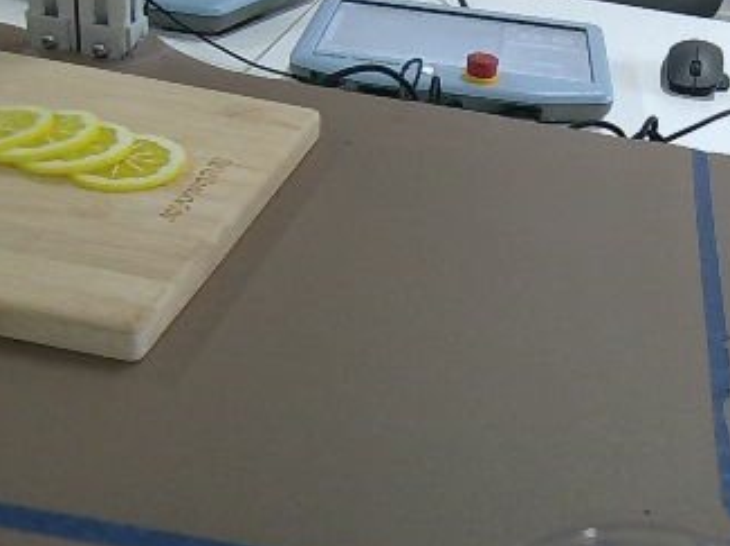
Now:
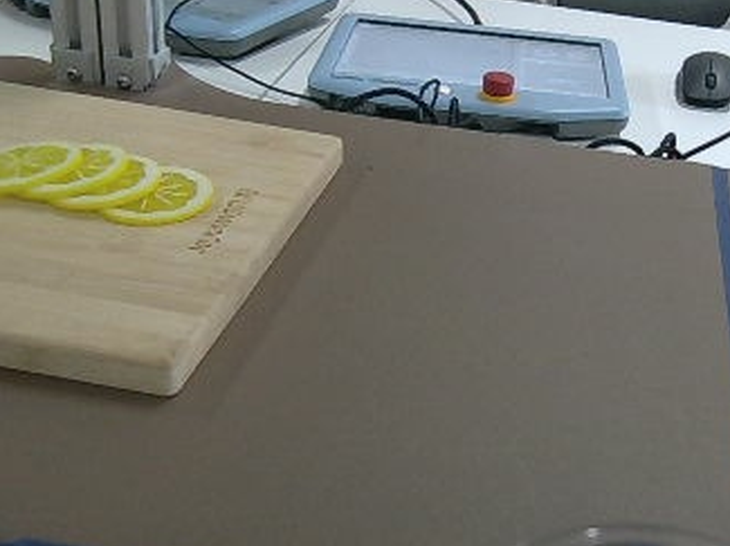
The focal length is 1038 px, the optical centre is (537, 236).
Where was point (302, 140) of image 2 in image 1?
[278, 112]
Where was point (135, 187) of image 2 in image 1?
[106, 153]
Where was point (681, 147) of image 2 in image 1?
[663, 130]
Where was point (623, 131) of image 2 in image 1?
[606, 114]
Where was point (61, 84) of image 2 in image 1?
[36, 50]
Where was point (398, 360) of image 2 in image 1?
[368, 332]
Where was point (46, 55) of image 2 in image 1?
[21, 21]
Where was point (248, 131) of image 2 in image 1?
[224, 101]
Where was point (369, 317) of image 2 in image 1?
[340, 289]
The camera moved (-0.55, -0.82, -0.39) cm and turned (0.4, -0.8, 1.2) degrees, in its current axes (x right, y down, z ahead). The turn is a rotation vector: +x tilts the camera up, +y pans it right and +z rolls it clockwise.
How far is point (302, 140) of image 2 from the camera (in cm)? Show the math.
In image 1: (278, 112)
Lens distortion: small
Without the rotation = (278, 112) rotated by (-0.4, 0.8, -1.2) degrees = (291, 125)
Parallax in y = 125 − 140 = -15 px
Pixels from centre = 125 − 236 = -111 px
Depth = (focal length × move down − pixels from centre × move ahead) / parallax = (1038 × (-0.82) − (-111) × (-0.39)) / (-15) = (-851.16 − 43.29) / (-15) = -894.45 / (-15) = 59.6 cm
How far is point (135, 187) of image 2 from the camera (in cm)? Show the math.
In image 1: (106, 153)
Lens distortion: small
Without the rotation = (106, 153) rotated by (-0.4, 0.8, -1.2) degrees = (122, 170)
Parallax in y = 170 − 187 = -17 px
Pixels from centre = 170 − 236 = -66 px
Depth = (focal length × move down − pixels from centre × move ahead) / parallax = (1038 × (-0.82) − (-66) × (-0.39)) / (-17) = (-851.16 − 25.74) / (-17) = -876.9 / (-17) = 51.6 cm
